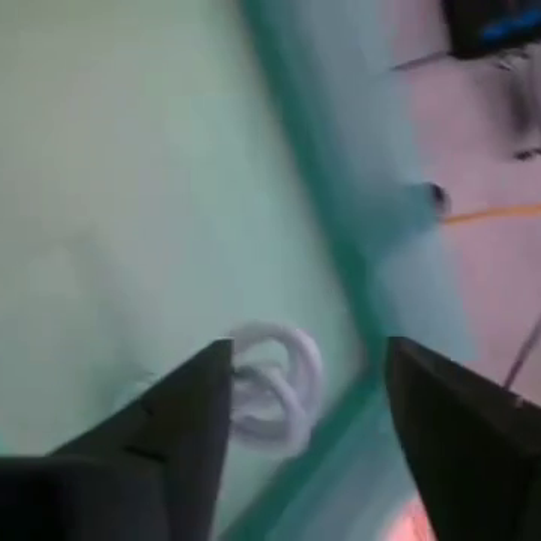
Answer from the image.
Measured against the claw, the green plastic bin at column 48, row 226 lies left.
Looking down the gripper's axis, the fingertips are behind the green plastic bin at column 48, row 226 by 62 millimeters.
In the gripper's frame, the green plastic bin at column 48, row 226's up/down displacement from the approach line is 13 millimeters up.
